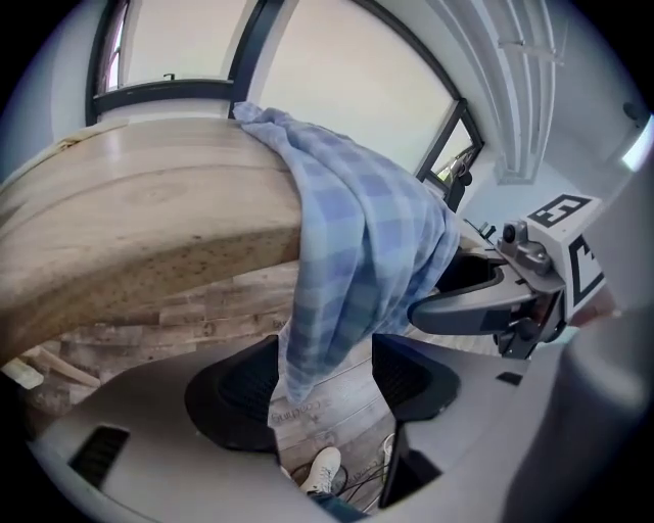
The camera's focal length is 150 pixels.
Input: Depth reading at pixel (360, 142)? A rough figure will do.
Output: around 100 cm
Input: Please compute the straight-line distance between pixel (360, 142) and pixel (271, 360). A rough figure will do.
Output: around 137 cm
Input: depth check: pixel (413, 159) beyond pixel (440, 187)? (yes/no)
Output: no
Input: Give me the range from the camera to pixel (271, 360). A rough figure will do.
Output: around 6 cm
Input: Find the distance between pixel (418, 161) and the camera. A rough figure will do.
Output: around 131 cm
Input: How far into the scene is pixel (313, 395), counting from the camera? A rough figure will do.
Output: around 59 cm
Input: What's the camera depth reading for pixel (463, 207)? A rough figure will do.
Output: around 178 cm
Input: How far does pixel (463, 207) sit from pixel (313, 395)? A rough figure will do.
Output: around 277 cm
